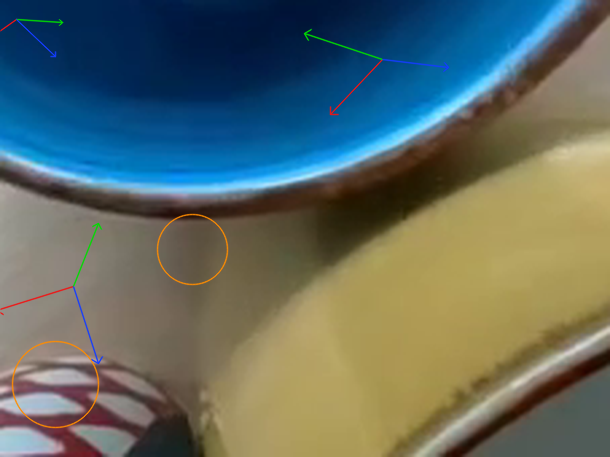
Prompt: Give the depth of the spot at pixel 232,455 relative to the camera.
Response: 89 millimeters

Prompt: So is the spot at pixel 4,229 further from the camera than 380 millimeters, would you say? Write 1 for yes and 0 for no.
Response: 0

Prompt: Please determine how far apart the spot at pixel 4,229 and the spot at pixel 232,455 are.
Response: 111 millimeters

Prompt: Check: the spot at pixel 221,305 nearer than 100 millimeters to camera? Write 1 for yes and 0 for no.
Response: 0

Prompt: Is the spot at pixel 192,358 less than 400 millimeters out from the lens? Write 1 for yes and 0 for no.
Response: 1

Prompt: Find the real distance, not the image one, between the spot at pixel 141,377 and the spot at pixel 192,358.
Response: 13 millimeters

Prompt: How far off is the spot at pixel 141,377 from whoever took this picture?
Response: 182 millimeters

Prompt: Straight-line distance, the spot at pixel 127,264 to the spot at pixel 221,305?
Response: 22 millimeters

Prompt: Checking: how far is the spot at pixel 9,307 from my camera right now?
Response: 185 millimeters

